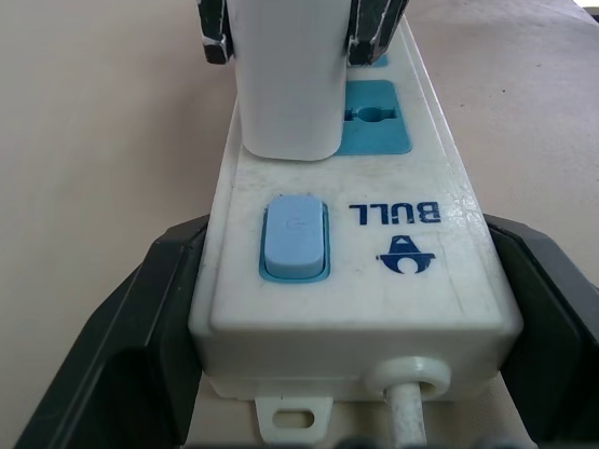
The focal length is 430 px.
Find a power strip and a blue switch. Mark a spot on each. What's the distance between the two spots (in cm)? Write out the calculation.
Power strip: pixel (357, 277), depth ≈ 7.9 cm
Blue switch: pixel (293, 237), depth ≈ 8.2 cm
Offset in the image plane ≈ 1.4 cm
Depth offset = 8.2 - 7.9 = 0.3 cm
Total distance = √(offset in the image plane² + depth offset²) = √(1.4² + 0.3²) = 1.4 cm
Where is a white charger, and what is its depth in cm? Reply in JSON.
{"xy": [288, 46], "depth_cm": 7.9}
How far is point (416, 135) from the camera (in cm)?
10.7
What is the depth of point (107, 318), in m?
0.064
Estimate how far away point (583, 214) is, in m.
0.136
